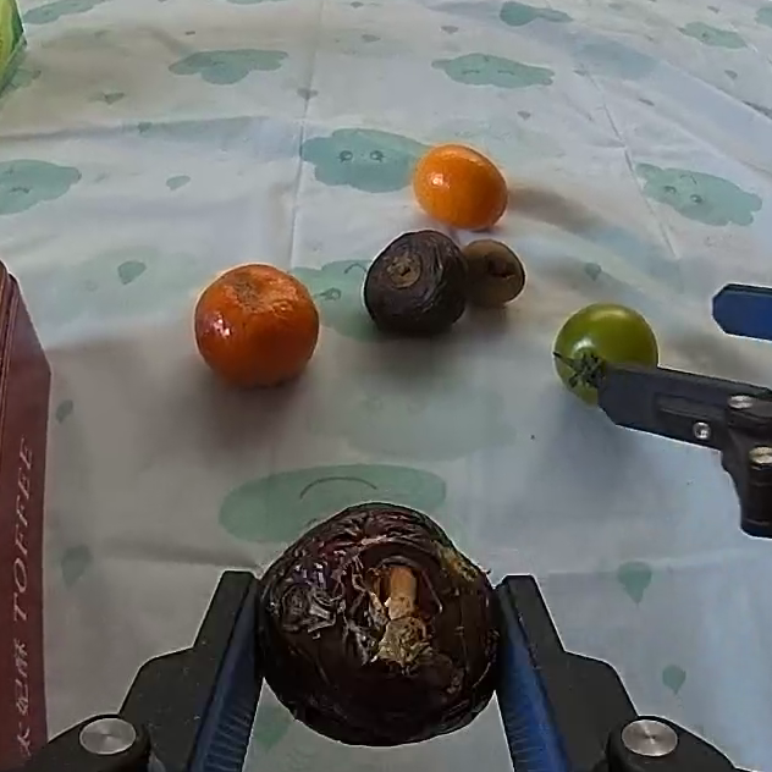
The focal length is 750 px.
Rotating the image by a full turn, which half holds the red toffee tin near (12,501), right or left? left
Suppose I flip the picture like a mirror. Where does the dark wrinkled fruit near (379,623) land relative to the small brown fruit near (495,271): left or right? right
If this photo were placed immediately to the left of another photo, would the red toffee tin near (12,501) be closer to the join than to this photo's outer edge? no
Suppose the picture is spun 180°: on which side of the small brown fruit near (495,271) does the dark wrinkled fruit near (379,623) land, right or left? right
